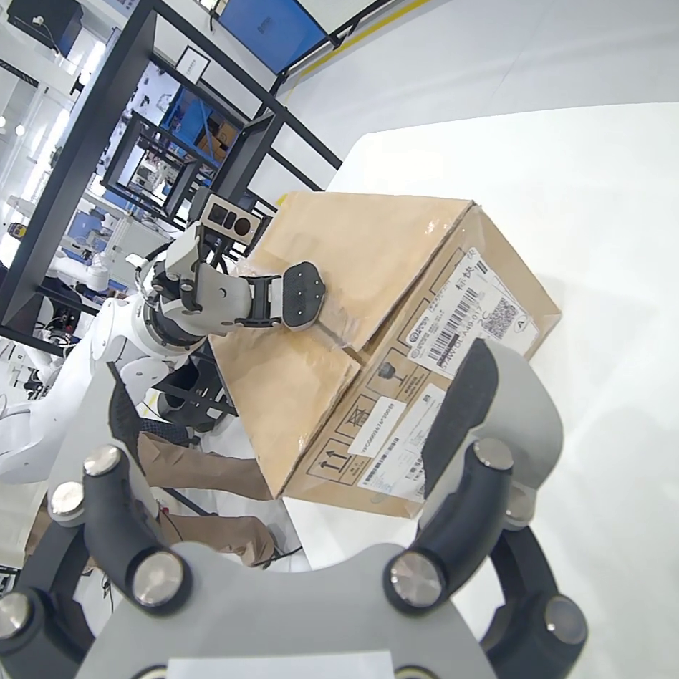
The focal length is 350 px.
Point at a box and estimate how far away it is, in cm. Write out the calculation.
Position in the image: (337, 405)
Edge pixels: (263, 474), (465, 200)
Size in pixels = √((465 − 263)² + (474 − 200)²) = 340 px
True size ≈ 24.1 cm
Distance = focal length × true size / size in pixels = 350 × 24.1 / 340 = 24.8 cm
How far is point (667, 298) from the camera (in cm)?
23.6
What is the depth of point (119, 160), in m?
1.449
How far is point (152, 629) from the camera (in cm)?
5.3
